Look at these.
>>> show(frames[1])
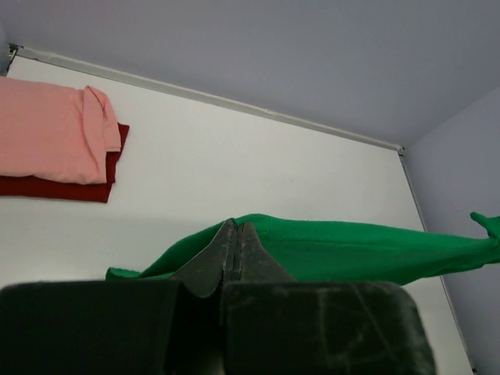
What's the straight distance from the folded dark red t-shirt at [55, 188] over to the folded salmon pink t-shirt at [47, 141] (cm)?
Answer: 8.5 cm
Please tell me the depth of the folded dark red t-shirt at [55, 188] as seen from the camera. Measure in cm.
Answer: 52.9 cm
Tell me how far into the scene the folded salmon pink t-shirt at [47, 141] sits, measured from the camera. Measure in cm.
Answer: 53.3 cm
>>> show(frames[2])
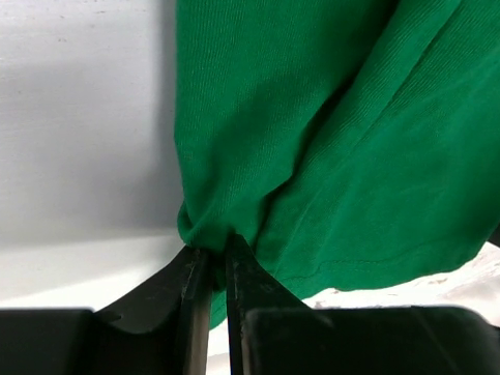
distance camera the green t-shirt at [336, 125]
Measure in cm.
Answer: 11.1 cm
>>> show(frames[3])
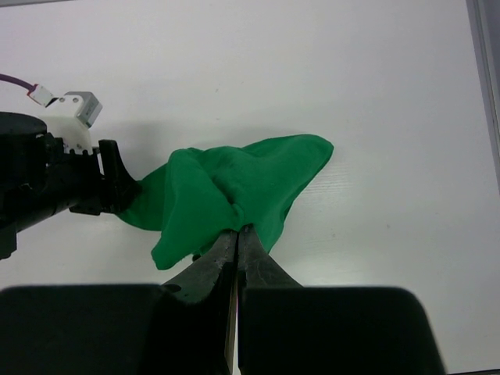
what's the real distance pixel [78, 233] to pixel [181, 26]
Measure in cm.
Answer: 39.6 cm
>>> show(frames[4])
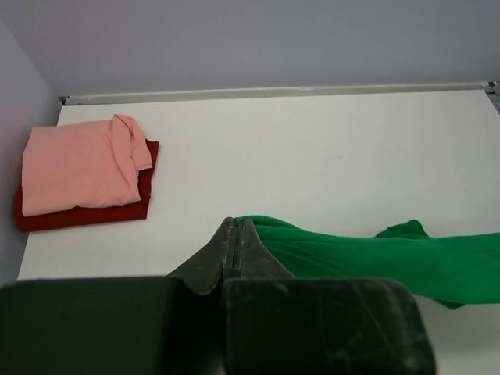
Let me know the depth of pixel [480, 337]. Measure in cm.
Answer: 52.1 cm
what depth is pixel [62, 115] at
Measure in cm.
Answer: 72.0 cm
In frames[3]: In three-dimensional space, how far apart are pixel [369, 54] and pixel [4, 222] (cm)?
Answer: 56.3 cm
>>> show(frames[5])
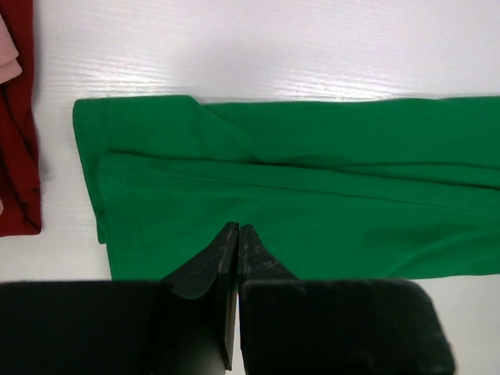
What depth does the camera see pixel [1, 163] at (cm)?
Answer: 19.8 cm
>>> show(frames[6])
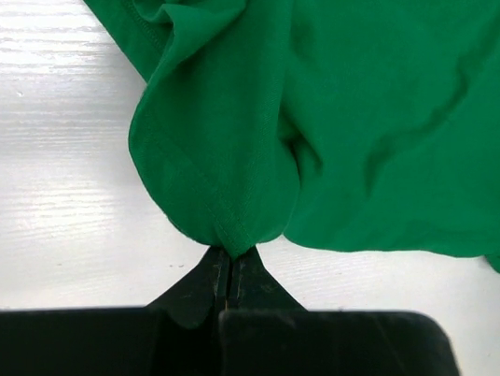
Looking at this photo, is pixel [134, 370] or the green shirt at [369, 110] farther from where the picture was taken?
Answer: The green shirt at [369, 110]
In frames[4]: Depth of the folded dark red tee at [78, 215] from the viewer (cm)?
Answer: 57.2 cm
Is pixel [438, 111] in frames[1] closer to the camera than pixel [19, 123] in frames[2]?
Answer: No
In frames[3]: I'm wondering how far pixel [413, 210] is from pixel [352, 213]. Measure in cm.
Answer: 10.1 cm
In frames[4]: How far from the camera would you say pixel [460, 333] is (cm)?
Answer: 52.3 cm
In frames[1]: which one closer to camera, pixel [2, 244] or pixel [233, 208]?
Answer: Pixel [2, 244]
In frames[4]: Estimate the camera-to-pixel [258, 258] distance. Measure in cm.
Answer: 9.5 cm
